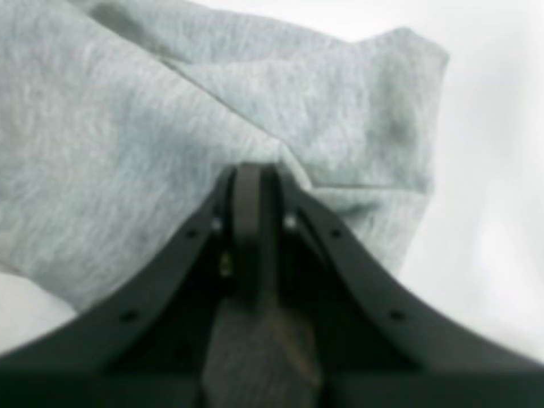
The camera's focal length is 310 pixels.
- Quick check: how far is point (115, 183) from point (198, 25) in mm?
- about 79 millimeters
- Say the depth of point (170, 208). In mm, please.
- about 126 millimeters
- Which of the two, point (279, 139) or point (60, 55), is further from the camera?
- point (60, 55)
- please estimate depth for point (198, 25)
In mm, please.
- about 137 millimeters
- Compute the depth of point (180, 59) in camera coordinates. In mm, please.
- about 134 millimeters
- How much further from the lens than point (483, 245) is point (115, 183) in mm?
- about 27 millimeters
